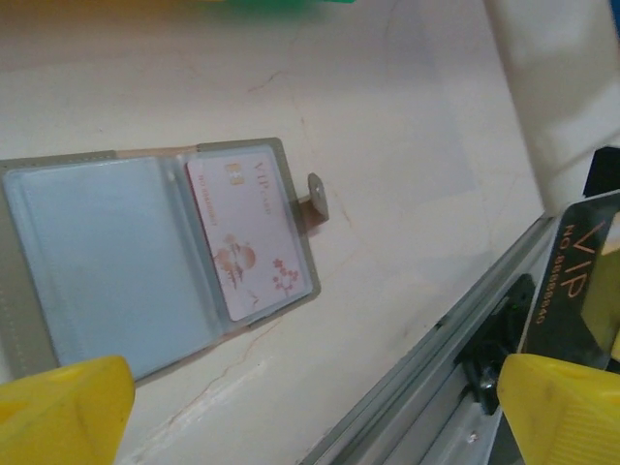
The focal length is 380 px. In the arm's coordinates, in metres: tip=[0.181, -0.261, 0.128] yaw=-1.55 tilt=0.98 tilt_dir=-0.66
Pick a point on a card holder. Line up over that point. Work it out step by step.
Card holder: pixel (134, 275)
Going straight down, the gripper lands at: (152, 355)
Offset right in the picture ~ -0.012 m
Offset up in the picture ~ 0.035 m
Picture right, in the arm's axes = (cos(yaw), sin(yaw)) = (cos(-1.55), sin(-1.55)) = (0.021, -1.000)
Picture up, in the arm's axes = (-sin(yaw), cos(yaw)) = (1.000, 0.021)
Move = offset right * picture right + offset up * picture up = -0.012 * (0.021, -1.000) + 0.035 * (1.000, 0.021) = (0.035, 0.013) m
Target = tip + move = (0.181, -0.261) + (0.035, 0.013) = (0.216, -0.248) m
Distance to move = sqrt(0.035**2 + 0.013**2) = 0.037 m
Lined up to begin with (within 0.02 m)? 0.037 >= 0.02, so no
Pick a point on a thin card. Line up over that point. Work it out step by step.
Thin card: pixel (248, 225)
Going straight down, the gripper lands at: (152, 355)
Offset right in the picture ~ 0.044 m
Offset up in the picture ~ 0.068 m
Picture right, in the arm's axes = (cos(yaw), sin(yaw)) = (cos(-1.55), sin(-1.55)) = (0.021, -1.000)
Picture up, in the arm's axes = (-sin(yaw), cos(yaw)) = (1.000, 0.021)
Move = offset right * picture right + offset up * picture up = 0.044 * (0.021, -1.000) + 0.068 * (1.000, 0.021) = (0.069, -0.043) m
Target = tip + move = (0.181, -0.261) + (0.069, -0.043) = (0.250, -0.304) m
Distance to move = sqrt(0.069**2 + (-0.043)**2) = 0.081 m
Lined up to begin with (within 0.02 m)? 0.081 >= 0.02, so no
